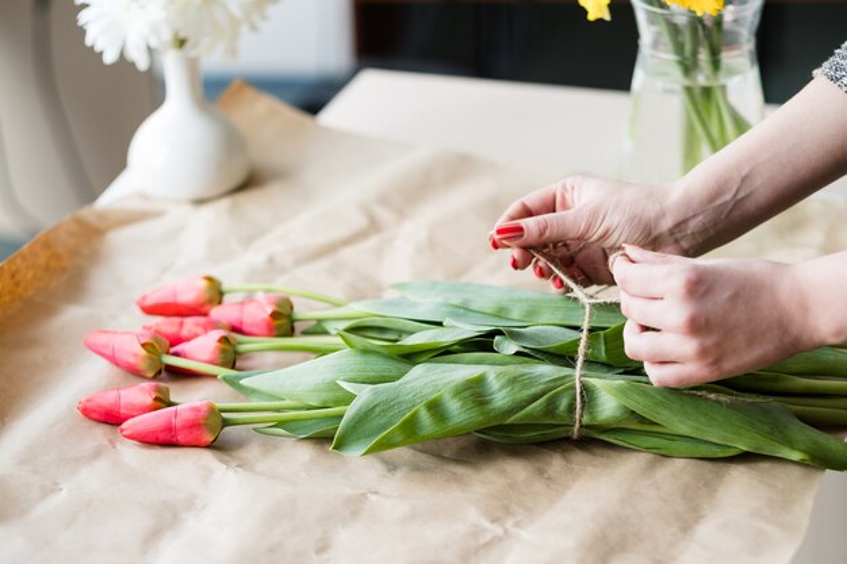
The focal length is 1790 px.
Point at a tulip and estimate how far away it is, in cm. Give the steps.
Pixel: (211, 421)
Edges: (119, 429), (347, 407)
Size in the image = sqrt((347 - 119)^2 + (429 - 407)^2) = 229 px
Actual size: about 14.9 cm
Depth = focal length * actual size / size in the image = 1790 * 14.9 / 229 = 116.5 cm
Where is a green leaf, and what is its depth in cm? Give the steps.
Pixel: (441, 405)
Edges: (336, 434), (571, 372)
Size in the image = sqrt((571 - 336)^2 + (434 - 372)^2) = 243 px
Actual size: about 15.4 cm
Depth = focal length * actual size / size in the image = 1790 * 15.4 / 243 = 113.4 cm
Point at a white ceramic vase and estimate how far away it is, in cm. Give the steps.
Pixel: (186, 141)
Edges: (177, 50), (191, 200)
Size in the image = sqrt((191 - 177)^2 + (200 - 50)^2) = 151 px
Actual size: about 13.0 cm
Depth = focal length * actual size / size in the image = 1790 * 13.0 / 151 = 154.1 cm
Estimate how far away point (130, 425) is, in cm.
117.7
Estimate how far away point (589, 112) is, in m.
1.731
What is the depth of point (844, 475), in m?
1.139
